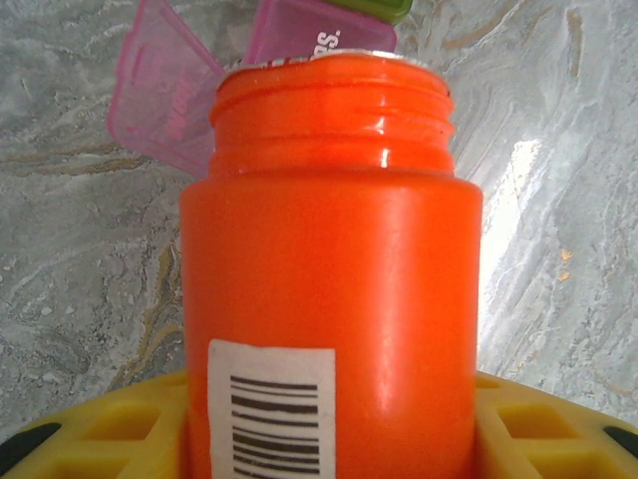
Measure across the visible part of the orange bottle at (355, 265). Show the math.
Real size: about 4.9 cm
Endpoints: (183, 265), (478, 265)
Size in the image = 478 - 183 = 295 px
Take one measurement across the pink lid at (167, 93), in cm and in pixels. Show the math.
Real size: about 4.5 cm
Endpoints: (155, 158), (182, 20)
Size in the image = sqrt((182 - 155)^2 + (158 - 20)^2) = 141 px
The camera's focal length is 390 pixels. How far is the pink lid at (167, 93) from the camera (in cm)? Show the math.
Distance from the camera = focal length * real size / size in the image = 390 * 4.5 / 141 = 12.4 cm
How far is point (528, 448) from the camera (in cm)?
5.8
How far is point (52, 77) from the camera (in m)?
0.121
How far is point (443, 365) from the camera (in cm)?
5.9
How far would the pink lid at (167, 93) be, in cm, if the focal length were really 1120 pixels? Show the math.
Distance from the camera = focal length * real size / size in the image = 1120 * 4.5 / 141 = 35.7 cm
